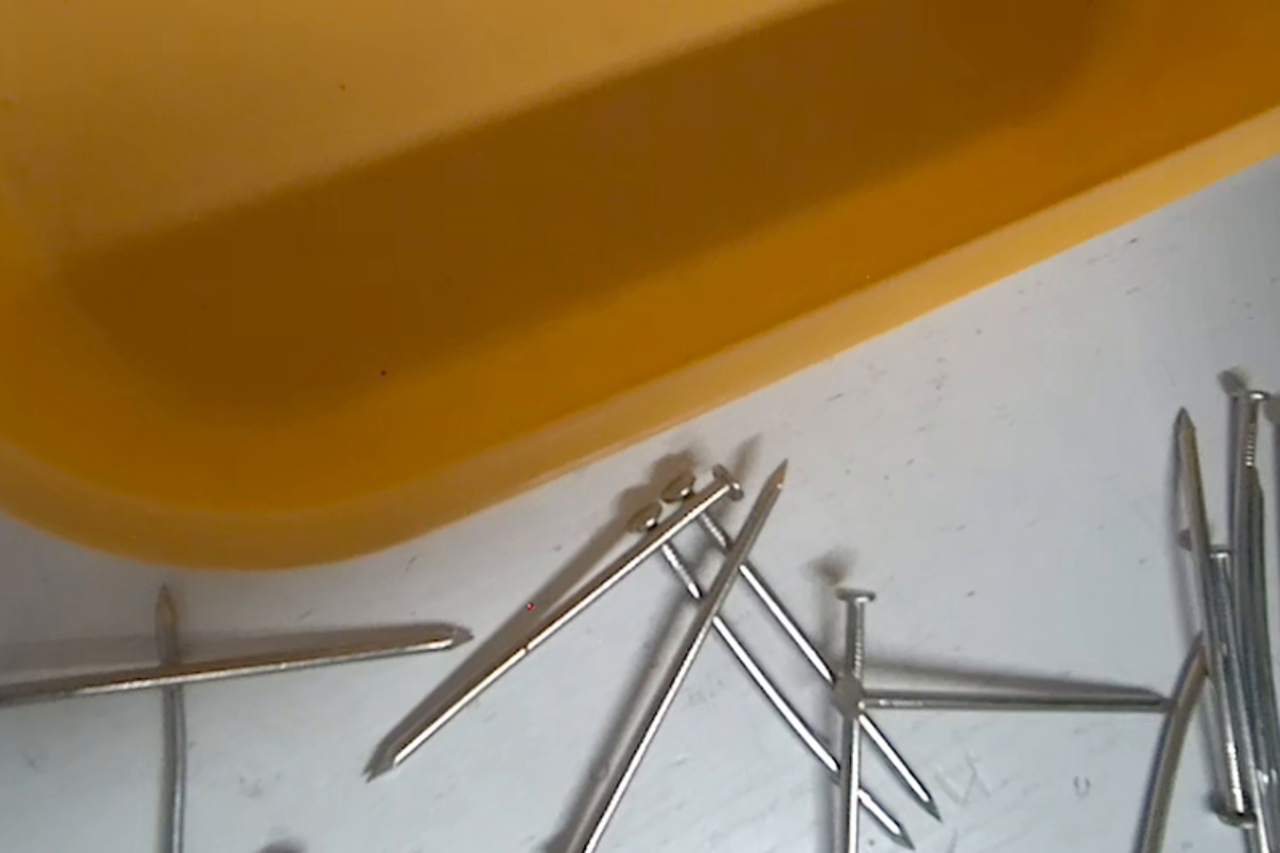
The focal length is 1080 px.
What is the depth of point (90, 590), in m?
0.17
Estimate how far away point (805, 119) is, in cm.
20.0
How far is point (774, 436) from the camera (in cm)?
19.6
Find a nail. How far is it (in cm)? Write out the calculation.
Location: (660, 524)
Endpoints: (374, 755), (728, 473)
Size in pixels = sqrt((728 - 374)^2 + (755 - 473)^2) = 453 px
True size: about 7.3 cm
Depth = focal length * true size / size in pixels = 1080 * 7.3 / 453 = 17.4 cm
